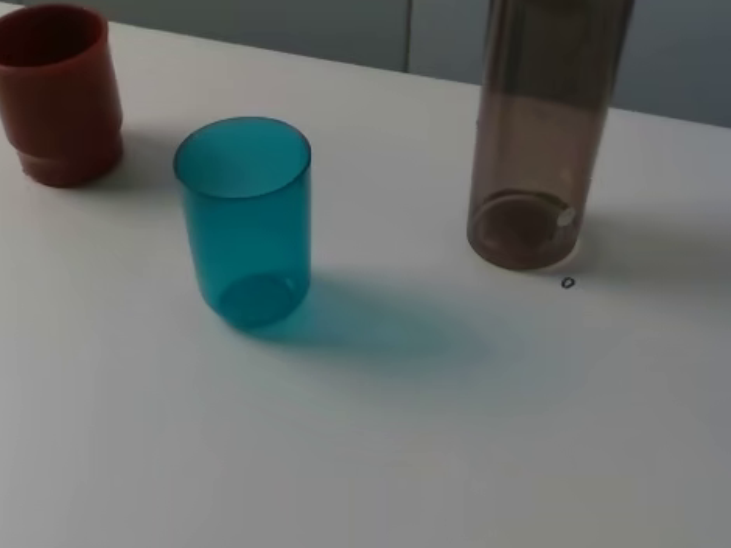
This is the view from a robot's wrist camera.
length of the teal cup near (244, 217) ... 95mm
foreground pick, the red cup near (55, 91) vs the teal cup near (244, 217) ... The teal cup
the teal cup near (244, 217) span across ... 53mm
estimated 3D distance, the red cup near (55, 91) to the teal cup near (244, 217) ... 163mm
